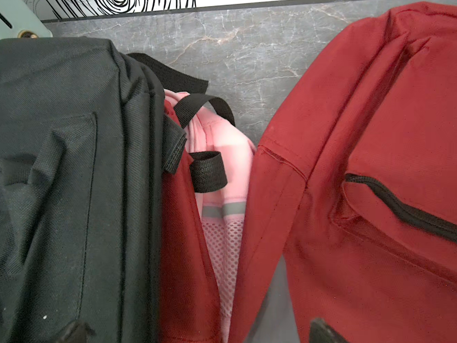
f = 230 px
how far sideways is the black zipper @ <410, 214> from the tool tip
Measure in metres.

Maybe 0.162 m right.

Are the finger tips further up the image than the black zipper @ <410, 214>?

No.

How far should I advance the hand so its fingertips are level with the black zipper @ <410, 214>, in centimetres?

8.6 cm more.

